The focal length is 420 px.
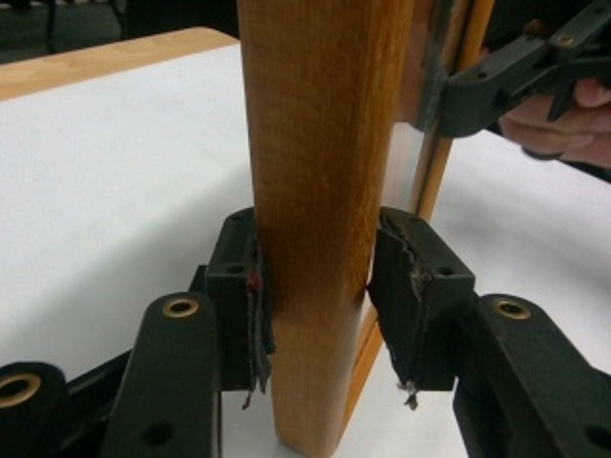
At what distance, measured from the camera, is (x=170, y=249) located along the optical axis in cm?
21.6

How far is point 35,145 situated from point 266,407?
0.212m

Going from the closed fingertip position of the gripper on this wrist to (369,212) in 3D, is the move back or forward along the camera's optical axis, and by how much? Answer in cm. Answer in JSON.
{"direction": "back", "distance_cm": 3.2}

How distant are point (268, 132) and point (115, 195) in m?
0.191

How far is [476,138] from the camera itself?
0.454m

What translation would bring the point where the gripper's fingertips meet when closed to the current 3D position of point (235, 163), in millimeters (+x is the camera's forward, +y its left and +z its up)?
(181, 53, 49)

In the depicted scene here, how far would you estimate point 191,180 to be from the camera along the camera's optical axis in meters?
0.264

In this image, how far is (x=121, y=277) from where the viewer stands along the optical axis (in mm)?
193

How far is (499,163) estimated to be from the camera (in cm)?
41.8

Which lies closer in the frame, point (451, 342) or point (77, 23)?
point (451, 342)

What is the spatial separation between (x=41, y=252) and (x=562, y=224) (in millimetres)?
379

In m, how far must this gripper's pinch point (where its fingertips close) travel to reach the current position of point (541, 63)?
0.118

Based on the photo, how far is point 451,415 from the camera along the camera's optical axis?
0.621ft

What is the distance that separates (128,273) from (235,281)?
0.465ft

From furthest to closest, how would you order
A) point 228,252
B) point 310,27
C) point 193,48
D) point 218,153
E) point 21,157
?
1. point 193,48
2. point 218,153
3. point 21,157
4. point 228,252
5. point 310,27

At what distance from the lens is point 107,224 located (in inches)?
8.51

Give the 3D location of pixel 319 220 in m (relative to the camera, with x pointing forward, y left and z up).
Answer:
(0.078, -0.003, 0.002)

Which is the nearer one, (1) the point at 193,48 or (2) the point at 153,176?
(2) the point at 153,176

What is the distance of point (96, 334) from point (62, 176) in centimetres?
11.3

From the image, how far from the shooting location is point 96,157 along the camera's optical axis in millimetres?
255

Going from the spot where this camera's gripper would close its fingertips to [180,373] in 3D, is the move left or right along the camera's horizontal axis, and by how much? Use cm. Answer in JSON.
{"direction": "left", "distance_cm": 2.1}

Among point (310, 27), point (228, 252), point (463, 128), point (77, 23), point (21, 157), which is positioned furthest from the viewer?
point (77, 23)

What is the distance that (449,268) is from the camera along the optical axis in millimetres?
75

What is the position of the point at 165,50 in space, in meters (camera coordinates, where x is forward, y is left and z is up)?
(0.457, 0.158, 0.201)

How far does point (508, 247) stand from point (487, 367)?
0.273 meters

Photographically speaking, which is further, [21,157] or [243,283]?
[21,157]

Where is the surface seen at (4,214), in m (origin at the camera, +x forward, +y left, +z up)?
(0.202, 0.153, 0.007)
